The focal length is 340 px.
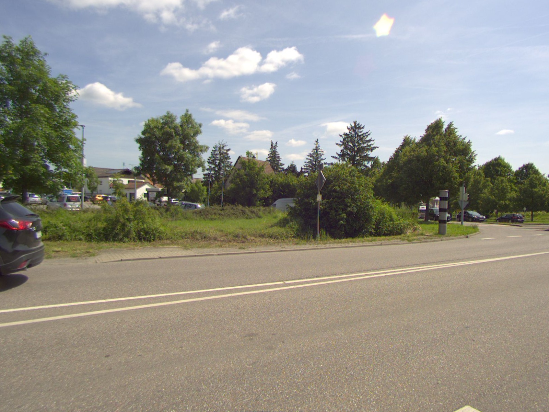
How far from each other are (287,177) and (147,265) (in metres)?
43.5

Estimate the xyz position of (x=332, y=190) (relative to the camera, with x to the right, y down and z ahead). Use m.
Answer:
(3.54, -0.90, 20.80)

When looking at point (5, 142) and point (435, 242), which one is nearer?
point (435, 242)

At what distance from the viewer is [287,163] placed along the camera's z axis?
241 ft

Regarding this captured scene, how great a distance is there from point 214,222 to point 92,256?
1286cm

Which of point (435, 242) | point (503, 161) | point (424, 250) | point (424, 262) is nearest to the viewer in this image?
point (424, 262)

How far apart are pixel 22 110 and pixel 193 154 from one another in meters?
12.1

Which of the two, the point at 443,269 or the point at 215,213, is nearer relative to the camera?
the point at 443,269

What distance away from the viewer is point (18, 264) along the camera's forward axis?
5.45 metres

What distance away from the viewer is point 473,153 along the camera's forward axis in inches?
1275

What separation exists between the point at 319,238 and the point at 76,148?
15.3 meters

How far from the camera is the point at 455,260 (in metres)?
9.62

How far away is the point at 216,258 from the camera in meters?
9.18

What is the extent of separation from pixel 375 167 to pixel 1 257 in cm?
5958

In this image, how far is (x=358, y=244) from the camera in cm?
1299

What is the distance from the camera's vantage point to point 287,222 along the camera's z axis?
20345 millimetres

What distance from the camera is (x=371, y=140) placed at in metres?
67.7

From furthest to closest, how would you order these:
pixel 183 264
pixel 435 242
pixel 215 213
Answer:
pixel 215 213
pixel 435 242
pixel 183 264

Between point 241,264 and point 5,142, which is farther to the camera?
point 5,142

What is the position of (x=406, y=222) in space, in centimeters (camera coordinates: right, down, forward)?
(855, 105, 2233)

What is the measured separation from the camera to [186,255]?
941cm

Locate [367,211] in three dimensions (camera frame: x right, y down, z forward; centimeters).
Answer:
(548, 31, 2017)

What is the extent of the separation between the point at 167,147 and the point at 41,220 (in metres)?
22.5
